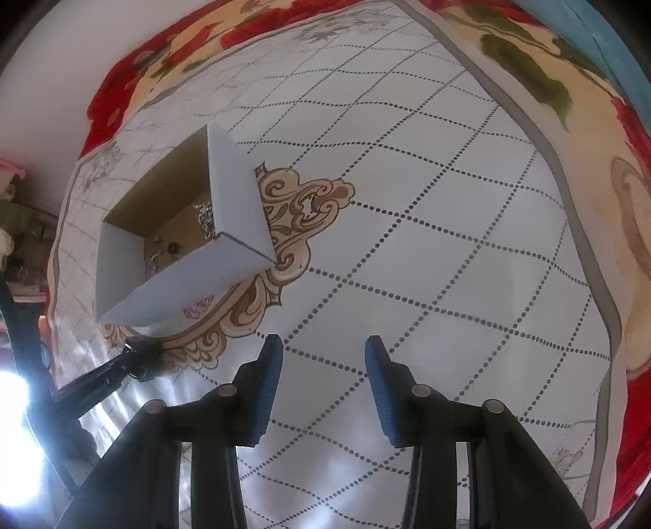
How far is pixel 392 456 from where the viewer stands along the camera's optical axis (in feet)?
0.43

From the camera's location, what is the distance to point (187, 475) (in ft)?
0.56

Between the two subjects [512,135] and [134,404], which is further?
[134,404]

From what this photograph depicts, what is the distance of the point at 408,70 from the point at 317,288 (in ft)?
0.83

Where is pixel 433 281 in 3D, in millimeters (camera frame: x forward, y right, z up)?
(162, 73, -11)

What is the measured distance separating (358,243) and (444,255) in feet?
0.20

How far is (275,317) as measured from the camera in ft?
0.60

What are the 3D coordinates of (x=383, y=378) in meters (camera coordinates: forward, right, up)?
(0.079, 0.020, -0.039)

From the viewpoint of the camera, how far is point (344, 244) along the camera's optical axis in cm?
18.3

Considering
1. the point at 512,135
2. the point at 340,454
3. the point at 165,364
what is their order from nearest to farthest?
the point at 340,454 < the point at 512,135 < the point at 165,364

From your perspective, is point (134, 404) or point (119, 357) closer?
point (119, 357)

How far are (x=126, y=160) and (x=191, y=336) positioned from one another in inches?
14.73

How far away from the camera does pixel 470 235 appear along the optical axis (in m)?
0.16

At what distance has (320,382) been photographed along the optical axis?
0.535 ft

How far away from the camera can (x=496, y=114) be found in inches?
6.98

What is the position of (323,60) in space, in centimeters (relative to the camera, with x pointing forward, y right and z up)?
(24.4, -0.2, 25.5)

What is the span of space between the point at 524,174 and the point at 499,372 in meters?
0.16

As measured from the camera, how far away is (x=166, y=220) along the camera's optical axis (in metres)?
0.25

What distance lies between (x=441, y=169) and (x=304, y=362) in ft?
0.59

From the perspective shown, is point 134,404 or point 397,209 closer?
point 397,209

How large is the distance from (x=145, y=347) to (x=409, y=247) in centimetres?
25.5

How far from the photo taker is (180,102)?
0.33 metres

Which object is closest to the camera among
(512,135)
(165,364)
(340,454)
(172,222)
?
(340,454)
